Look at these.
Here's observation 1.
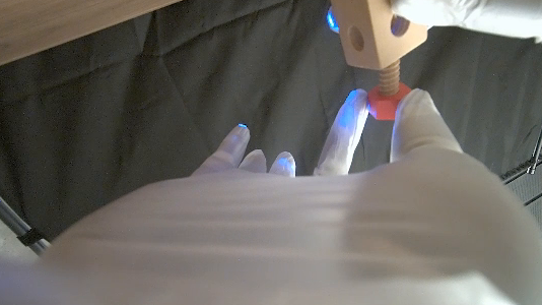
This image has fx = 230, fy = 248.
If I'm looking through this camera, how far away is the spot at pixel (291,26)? ~18.3 inches
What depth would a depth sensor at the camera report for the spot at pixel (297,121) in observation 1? ~21.0 inches
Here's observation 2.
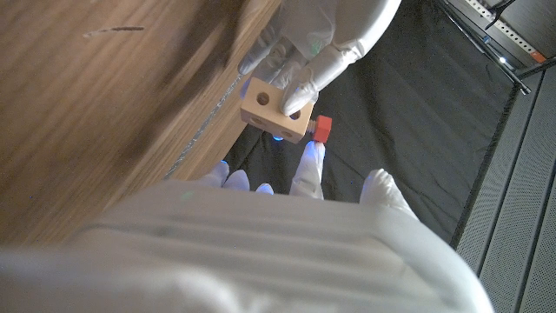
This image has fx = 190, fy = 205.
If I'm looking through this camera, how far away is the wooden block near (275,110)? ~6.9 inches
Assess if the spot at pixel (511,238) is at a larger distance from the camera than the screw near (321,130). yes
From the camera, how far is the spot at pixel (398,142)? ~26.4 inches
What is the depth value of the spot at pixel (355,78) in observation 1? ~20.8 inches
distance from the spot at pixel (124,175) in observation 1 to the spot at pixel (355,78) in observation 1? ~21.4 inches
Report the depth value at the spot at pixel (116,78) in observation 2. ~5.3 inches
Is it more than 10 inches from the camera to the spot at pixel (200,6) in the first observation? yes
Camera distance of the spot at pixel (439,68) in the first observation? ~22.2 inches
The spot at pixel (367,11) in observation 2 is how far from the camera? ~5.6 inches
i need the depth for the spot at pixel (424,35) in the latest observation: ~29.0 inches
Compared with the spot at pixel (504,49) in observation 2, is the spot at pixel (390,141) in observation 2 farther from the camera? no
